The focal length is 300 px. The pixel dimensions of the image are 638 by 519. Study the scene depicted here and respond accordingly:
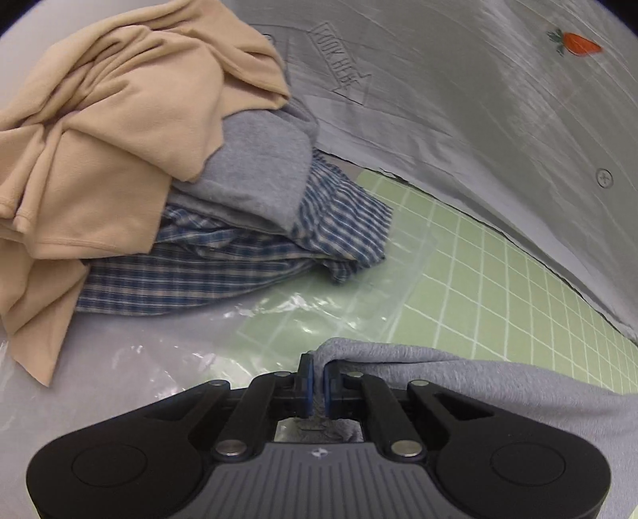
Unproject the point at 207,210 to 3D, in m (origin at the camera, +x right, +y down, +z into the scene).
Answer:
(-0.068, -0.048, 0.169)

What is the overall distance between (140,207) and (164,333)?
0.089m

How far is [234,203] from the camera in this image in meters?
0.165

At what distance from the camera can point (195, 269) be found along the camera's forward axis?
0.193 m

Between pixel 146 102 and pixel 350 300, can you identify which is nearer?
pixel 146 102

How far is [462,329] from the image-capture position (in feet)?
0.799

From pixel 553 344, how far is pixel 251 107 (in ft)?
1.248

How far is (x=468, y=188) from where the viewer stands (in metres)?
0.348

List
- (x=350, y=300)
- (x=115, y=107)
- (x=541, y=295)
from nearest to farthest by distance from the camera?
(x=115, y=107), (x=350, y=300), (x=541, y=295)

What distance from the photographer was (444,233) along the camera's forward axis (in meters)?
0.323

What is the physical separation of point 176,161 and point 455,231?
1.011 ft

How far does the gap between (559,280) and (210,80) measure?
474 millimetres

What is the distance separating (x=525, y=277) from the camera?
1.020 feet

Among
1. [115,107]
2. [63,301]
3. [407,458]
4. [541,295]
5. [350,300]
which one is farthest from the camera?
[541,295]

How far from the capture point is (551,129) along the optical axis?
24.1 centimetres

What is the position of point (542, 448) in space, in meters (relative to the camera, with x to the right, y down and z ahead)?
(0.053, 0.038, 0.049)

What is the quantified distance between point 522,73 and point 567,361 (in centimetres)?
33.7

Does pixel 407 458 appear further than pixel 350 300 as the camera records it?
No

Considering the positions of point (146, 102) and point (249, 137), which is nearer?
point (146, 102)

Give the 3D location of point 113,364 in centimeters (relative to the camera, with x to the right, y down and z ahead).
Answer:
(-14.1, 5.1, 16.6)

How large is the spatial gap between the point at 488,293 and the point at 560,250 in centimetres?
19.3

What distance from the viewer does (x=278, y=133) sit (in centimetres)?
20.3

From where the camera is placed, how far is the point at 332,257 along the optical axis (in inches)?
8.99
